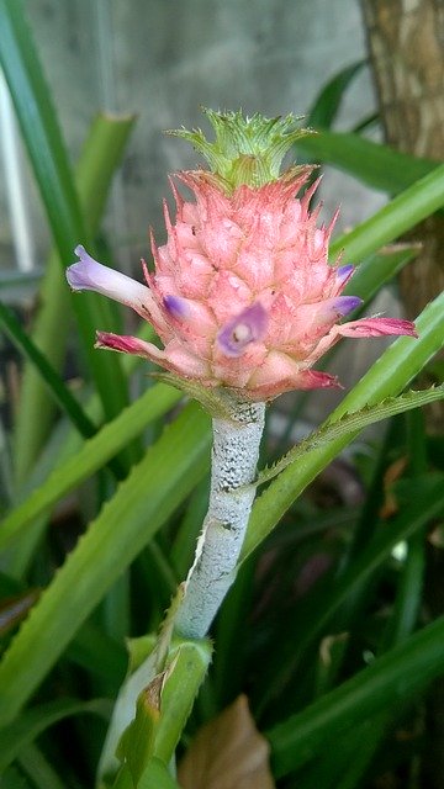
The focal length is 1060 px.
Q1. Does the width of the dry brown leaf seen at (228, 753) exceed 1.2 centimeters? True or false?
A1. true

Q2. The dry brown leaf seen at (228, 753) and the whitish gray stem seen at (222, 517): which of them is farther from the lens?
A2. the dry brown leaf

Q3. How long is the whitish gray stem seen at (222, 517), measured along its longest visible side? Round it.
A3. 5 centimeters

